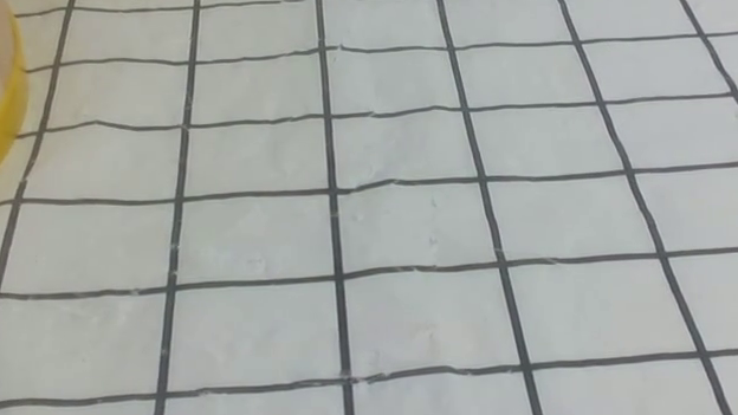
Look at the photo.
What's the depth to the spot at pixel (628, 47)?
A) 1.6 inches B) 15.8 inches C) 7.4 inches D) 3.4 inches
B
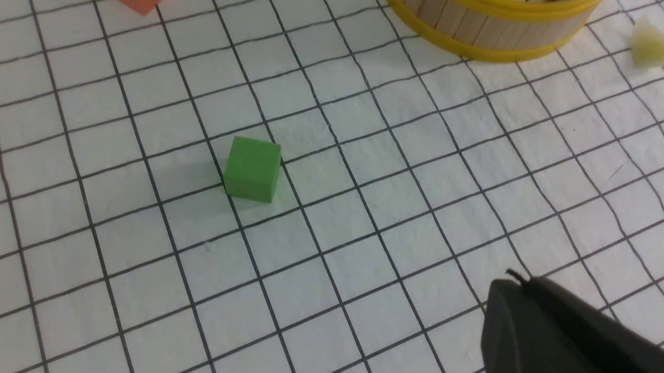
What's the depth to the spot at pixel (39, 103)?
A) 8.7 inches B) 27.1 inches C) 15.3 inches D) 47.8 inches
C
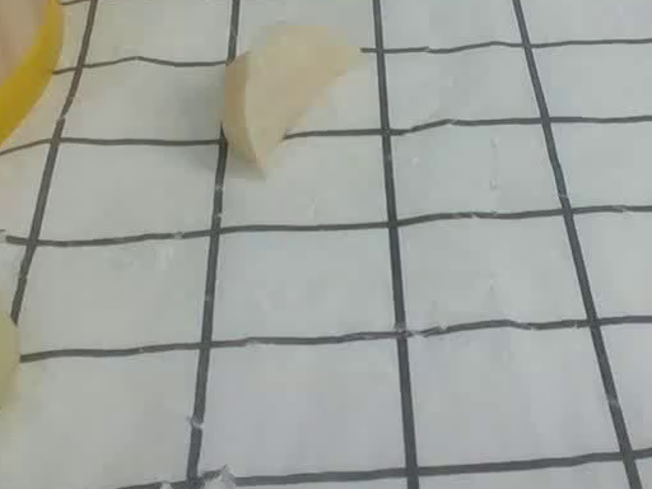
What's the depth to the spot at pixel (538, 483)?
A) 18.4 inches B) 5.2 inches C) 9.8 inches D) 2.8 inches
C
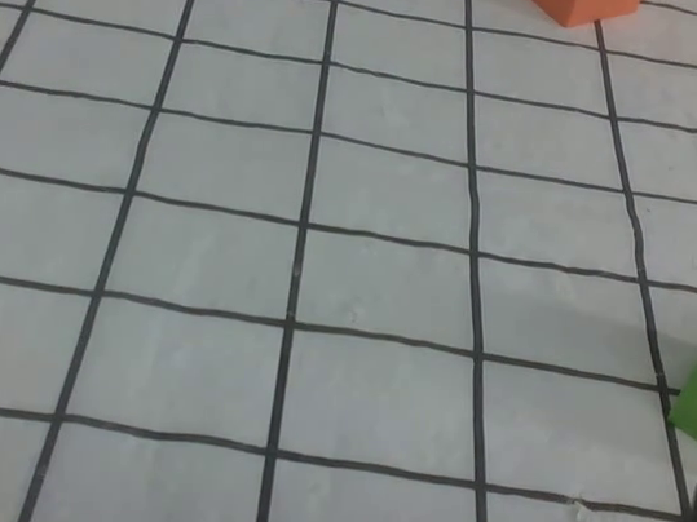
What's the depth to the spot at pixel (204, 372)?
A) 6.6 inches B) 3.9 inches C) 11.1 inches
C
